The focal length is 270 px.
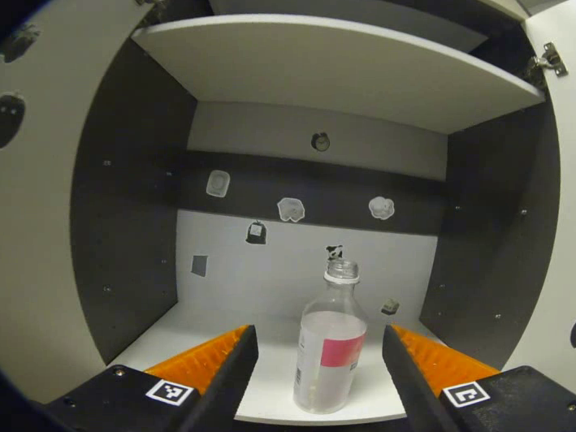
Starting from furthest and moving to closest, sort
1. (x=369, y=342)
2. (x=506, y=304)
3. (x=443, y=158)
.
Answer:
1. (x=443, y=158)
2. (x=369, y=342)
3. (x=506, y=304)

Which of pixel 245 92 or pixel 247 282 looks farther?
pixel 247 282

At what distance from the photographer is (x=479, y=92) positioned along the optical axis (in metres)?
0.228

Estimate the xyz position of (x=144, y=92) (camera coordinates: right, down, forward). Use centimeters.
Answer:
(-18.6, -17.2, 25.3)

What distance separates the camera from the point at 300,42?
8.69 inches

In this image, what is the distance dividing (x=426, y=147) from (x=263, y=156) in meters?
0.306

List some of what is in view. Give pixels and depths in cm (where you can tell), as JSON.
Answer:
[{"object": "flat white panel", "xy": [23, 229]}, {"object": "pink-and-white label", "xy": [330, 351], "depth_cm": 18.1}]

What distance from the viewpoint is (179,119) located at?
14.86 inches

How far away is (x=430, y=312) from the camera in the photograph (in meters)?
0.408

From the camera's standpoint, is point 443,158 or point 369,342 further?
point 443,158

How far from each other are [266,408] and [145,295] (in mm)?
248

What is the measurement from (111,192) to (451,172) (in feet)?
1.765

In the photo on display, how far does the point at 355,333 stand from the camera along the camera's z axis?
0.184 meters

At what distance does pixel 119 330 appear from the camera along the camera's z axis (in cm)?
24.6

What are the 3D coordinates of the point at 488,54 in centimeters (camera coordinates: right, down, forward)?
(32.2, -31.8, 25.1)

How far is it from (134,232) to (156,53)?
266 mm

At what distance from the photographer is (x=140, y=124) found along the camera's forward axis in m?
0.270

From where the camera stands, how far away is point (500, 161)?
0.896 feet
